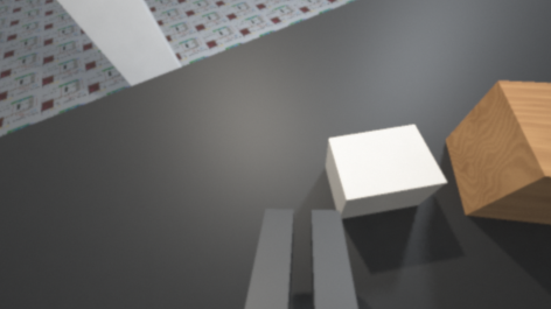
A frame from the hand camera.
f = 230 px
1. Which way, and how far, should the hand shift sideways to be centered on the block at (381, 170)? (in cm) Round it. Write numbers in words.
Right by four centimetres
2. Where do I need to move, side to side and up and down, to be pointing at the cube at (528, 154)? (in cm) Round it. Write numbers in words.
Right by ten centimetres, up by three centimetres
3. Quick one: in the hand's frame, is the spot at (537, 233) up or down from the tool line, and how far? (in cm) Round it. Write numbers in words.
Down by three centimetres
4. how much further does the gripper need to advance to be level with the block at (381, 170)
(in cm) Round it. Write numbers in words.
Two centimetres
5. How far off is the spot at (284, 127) from the fingertips in each gripper direction? (in cm) Round it. Write numbers in words.
Left by two centimetres, up by one centimetre, forward by nine centimetres
6. Left or right: where is the spot at (217, 164) relative to the jaws?
Left
7. Which vertical adjustment, up or down in the camera picture, aims the jaws straight at the block at (381, 170)?
Up
8. From this vantage point, how far off is the cube at (528, 154)? (in cm) Round it. Write numbers in words.
Ten centimetres
